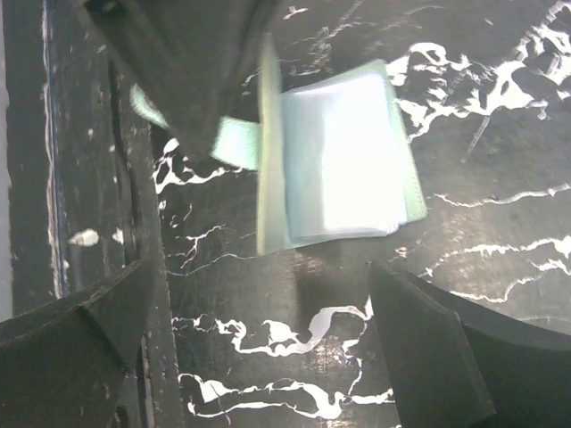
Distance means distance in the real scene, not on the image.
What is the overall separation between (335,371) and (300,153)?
0.134 m

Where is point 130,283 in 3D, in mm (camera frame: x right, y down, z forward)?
(-51, 23, 125)

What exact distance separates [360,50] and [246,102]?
3.32 inches

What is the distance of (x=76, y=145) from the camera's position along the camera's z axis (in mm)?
324

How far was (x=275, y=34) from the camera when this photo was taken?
0.279 meters

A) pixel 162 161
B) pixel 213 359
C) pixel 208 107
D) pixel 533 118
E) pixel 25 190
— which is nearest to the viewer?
pixel 208 107

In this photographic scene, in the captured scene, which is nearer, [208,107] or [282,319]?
[208,107]

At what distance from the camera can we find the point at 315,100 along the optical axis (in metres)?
0.244

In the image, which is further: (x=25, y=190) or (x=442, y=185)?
(x=25, y=190)

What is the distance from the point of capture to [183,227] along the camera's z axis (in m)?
0.278

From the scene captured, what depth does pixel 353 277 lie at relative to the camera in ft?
0.780

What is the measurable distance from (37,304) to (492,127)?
357mm

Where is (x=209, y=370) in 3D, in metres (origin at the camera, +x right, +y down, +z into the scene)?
(-0.052, 0.105, 0.256)

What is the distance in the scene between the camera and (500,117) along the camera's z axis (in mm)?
227

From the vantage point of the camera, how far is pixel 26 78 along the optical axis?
0.351m

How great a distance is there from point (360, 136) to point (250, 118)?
8.3 centimetres

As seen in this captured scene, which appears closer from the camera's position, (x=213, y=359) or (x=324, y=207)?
(x=324, y=207)

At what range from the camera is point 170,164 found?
0.951ft

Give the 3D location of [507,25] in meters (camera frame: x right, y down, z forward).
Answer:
(0.130, -0.111, 0.233)

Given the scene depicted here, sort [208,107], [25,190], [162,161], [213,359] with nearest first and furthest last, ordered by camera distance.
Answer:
[208,107]
[213,359]
[162,161]
[25,190]

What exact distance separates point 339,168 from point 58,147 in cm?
25.4

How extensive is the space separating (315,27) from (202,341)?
230 mm

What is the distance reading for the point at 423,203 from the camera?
0.755 ft
